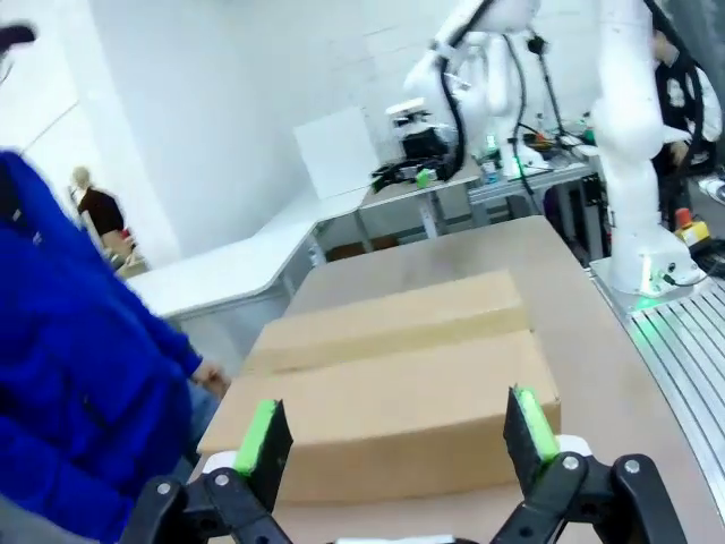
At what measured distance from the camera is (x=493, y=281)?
19.18 inches

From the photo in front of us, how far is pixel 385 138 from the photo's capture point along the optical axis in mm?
3065

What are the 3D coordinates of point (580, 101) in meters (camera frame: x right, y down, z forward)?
(1.682, -1.367, 2.670)

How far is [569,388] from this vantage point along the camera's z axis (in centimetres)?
42.1

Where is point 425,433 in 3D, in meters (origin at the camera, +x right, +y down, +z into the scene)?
(0.051, 0.127, 0.319)

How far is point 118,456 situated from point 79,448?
0.067 m

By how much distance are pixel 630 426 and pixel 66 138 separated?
308.1 cm

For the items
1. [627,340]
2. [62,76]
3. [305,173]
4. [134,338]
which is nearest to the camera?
[627,340]

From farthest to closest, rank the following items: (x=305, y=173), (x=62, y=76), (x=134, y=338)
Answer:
(x=305, y=173), (x=62, y=76), (x=134, y=338)

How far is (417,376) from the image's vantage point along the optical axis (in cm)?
37.6

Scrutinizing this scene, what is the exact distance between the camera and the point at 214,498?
0.293 ft

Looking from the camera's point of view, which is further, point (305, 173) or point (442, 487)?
point (305, 173)

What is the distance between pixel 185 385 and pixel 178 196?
1.513 metres

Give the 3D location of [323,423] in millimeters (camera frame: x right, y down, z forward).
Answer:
(-36, 132, 358)

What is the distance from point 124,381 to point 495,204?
222.1cm

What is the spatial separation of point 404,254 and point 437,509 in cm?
64.1

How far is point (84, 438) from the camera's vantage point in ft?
1.480

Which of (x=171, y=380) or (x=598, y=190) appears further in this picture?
(x=598, y=190)

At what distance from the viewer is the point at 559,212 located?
2181 millimetres

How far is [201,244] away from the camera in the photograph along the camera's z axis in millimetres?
2039

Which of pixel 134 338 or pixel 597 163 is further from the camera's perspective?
pixel 597 163

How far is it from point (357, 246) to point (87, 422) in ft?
10.728

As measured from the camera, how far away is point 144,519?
0.078 meters
